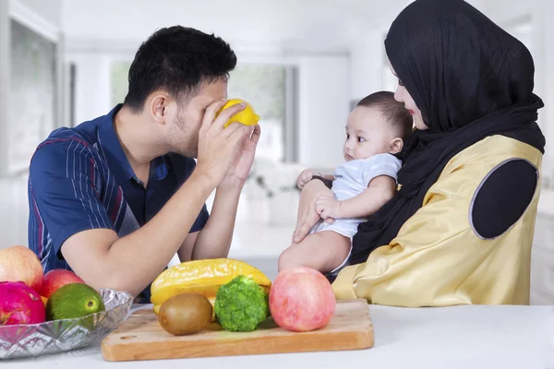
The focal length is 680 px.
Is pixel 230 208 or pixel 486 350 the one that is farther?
pixel 230 208

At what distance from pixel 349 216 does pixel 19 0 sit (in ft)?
12.0

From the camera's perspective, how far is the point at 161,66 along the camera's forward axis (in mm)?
1778

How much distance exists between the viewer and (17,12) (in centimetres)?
443

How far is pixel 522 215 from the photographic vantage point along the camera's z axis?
144 centimetres

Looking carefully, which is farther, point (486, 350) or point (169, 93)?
point (169, 93)

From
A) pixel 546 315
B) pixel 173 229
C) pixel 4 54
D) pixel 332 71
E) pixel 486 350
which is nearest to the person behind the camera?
pixel 486 350

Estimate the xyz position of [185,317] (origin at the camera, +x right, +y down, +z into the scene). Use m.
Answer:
(-0.14, 0.21, 1.04)

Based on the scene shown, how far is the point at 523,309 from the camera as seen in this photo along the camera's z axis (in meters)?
1.29

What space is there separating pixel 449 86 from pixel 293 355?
78 centimetres

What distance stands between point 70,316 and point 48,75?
16.1 ft

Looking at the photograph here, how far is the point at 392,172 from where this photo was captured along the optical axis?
5.74 feet

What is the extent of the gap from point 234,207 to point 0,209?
2.33 metres

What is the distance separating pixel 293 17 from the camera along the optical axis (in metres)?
8.29

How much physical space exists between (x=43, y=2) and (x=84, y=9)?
8.64 feet

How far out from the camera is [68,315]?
104 cm

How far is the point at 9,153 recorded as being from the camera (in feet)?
14.0

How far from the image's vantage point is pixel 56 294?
1.08 metres

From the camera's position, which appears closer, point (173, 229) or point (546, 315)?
point (546, 315)

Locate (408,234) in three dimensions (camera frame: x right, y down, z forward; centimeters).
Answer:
(28, 11, 143)

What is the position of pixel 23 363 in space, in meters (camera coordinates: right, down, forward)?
(-0.38, 0.27, 1.03)

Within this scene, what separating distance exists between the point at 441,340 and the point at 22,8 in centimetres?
425

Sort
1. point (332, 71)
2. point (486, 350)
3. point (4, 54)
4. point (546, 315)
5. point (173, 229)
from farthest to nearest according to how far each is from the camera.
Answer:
point (332, 71) → point (4, 54) → point (173, 229) → point (546, 315) → point (486, 350)
